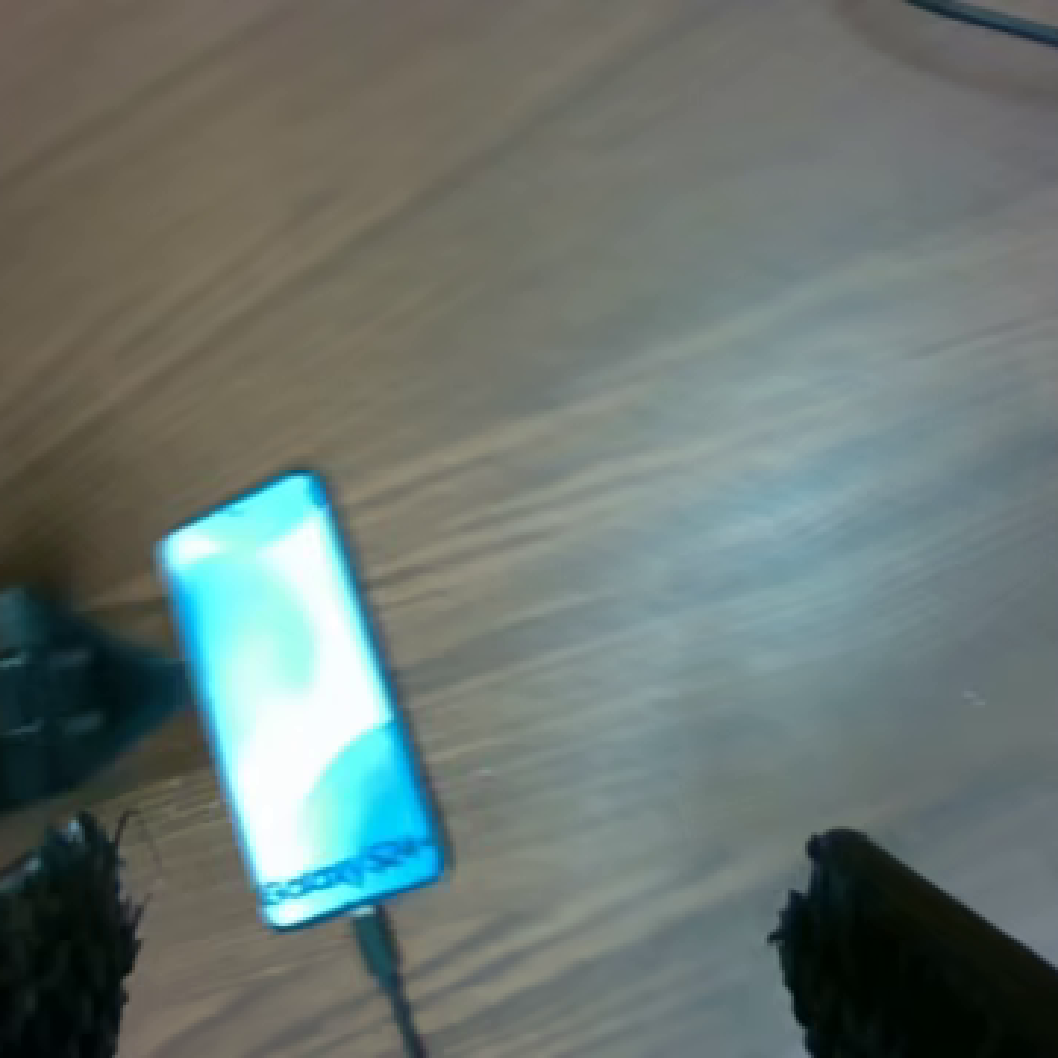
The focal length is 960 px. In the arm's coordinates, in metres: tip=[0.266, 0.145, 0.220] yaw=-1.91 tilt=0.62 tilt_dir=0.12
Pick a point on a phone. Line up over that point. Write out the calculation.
Phone: at (304, 724)
Where the gripper would land: (698, 711)
Error right in the image ≈ -0.143 m
Error up in the image ≈ -0.008 m
Image right, in the arm's axes = (cos(yaw), sin(yaw)) = (cos(-1.91), sin(-1.91)) = (-0.333, -0.943)
Image up, in the arm's axes = (-sin(yaw), cos(yaw)) = (0.943, -0.333)
Move = error right × image right + error up × image up = -0.143 × (-0.333, -0.943) + (-0.008) × (0.943, -0.333) = (0.040, 0.138) m
New position = tip + move = (0.266, 0.145) + (0.040, 0.138) = (0.306, 0.283) m
Distance to move = √(0.040² + 0.138²) = 0.144 m
Lined up to begin with (within 0.02 m)? 0.144 ≥ 0.02, so no
